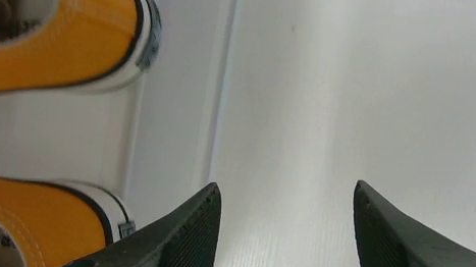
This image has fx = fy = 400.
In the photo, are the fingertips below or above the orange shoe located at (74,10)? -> below
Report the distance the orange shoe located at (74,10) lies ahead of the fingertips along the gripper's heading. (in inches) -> 2.4
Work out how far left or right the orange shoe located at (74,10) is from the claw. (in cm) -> 8.3 to the left
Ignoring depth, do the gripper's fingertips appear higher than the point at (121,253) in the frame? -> yes
